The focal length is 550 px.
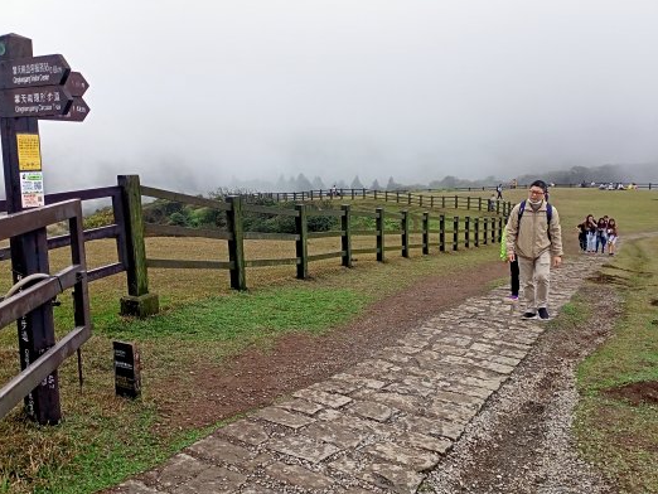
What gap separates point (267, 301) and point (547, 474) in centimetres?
495

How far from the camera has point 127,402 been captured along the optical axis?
400 centimetres

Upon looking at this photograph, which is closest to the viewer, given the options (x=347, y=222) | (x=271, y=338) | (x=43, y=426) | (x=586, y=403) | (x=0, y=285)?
(x=43, y=426)

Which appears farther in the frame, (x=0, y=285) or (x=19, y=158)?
(x=0, y=285)

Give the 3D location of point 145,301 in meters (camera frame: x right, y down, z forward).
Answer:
(-2.10, 0.63, 6.29)

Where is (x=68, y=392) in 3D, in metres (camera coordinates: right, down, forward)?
(-1.92, 1.08, 4.05)

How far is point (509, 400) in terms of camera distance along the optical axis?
461 centimetres

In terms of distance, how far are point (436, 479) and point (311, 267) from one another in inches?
342

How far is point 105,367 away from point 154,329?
125 cm

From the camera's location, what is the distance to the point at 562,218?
38.0 m

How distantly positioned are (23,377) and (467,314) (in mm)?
6032

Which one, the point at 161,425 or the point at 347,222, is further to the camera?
the point at 347,222

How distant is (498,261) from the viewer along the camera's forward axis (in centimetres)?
1568

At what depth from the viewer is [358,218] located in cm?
3491

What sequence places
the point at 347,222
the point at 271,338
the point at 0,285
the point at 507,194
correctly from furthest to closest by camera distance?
the point at 507,194, the point at 347,222, the point at 0,285, the point at 271,338

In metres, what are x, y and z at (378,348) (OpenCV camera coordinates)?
(0.54, 1.11, 5.97)

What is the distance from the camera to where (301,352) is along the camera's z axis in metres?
5.71

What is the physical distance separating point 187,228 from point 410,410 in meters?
4.11

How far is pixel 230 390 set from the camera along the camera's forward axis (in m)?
4.53

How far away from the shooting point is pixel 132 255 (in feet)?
20.6

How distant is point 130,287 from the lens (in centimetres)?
629

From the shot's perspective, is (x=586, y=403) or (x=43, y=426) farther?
(x=586, y=403)

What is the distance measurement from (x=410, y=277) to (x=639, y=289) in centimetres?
428
